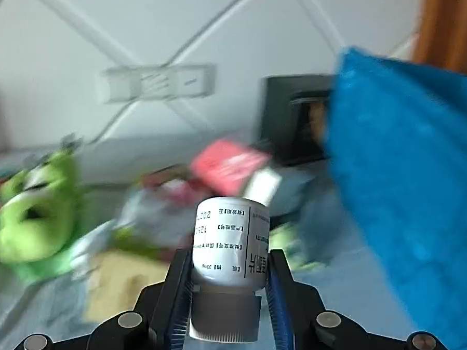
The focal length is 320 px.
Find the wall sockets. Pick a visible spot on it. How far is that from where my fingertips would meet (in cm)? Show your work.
Where the fingertips would meet: pixel (229, 257), depth ≈ 13.1 cm
Wall sockets: pixel (158, 83), depth ≈ 72.0 cm
Ahead = object depth − fingertip depth = 72.0 − 13.1 = 58.9 cm
Right of the fingertips ≈ -16.8 cm
Down from the fingertips ≈ -24.5 cm
Straight-line distance = √(ahead² + right² + down²) = √(58.9² + (-16.8)² + (-24.5)²) = 66.0 cm
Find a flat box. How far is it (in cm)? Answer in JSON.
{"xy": [119, 283], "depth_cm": 37.8}
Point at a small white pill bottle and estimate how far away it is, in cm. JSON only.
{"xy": [228, 252], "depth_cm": 10.5}
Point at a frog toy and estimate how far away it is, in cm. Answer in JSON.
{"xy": [36, 216], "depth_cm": 38.3}
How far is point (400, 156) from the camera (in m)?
0.374
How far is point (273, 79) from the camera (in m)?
0.660
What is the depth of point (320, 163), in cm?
73.4
